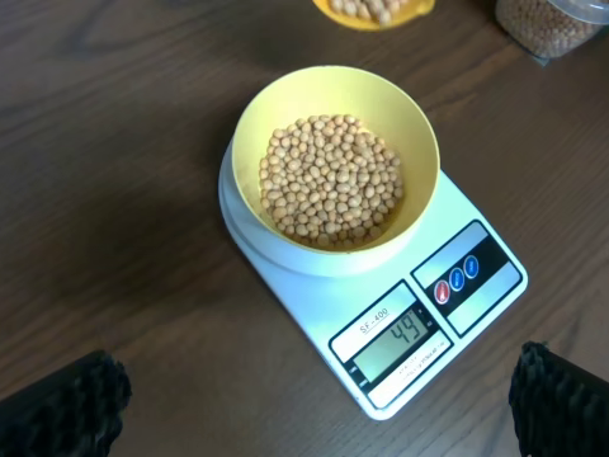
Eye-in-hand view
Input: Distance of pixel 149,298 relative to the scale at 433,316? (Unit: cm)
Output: 19.3 cm.
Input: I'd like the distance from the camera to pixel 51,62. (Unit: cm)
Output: 34.4 cm.
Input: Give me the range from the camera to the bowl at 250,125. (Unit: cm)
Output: 25.0 cm.
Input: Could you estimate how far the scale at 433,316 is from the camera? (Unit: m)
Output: 0.272 m.
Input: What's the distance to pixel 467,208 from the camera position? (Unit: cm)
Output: 29.5 cm.
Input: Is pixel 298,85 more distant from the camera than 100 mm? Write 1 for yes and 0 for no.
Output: 1
